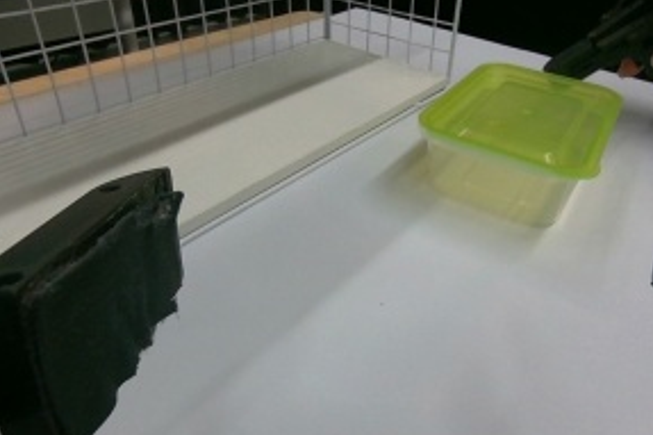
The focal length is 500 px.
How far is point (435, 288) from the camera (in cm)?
25.9
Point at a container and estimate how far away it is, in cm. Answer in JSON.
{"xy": [519, 115], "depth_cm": 35.8}
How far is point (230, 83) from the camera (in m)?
0.43
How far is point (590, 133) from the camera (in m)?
0.33
